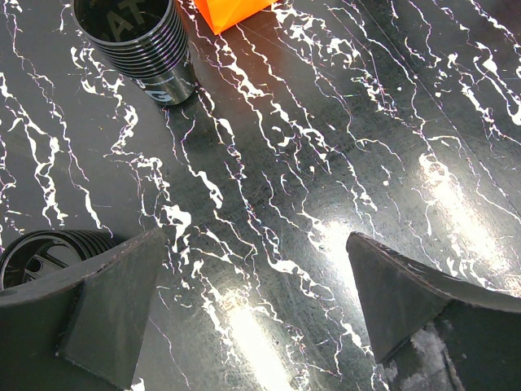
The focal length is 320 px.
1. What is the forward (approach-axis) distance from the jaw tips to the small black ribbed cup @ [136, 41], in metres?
0.195m
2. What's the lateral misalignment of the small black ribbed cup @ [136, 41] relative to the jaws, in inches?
Left: 4.2in
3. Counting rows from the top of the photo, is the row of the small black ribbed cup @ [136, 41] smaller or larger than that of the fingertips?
Smaller
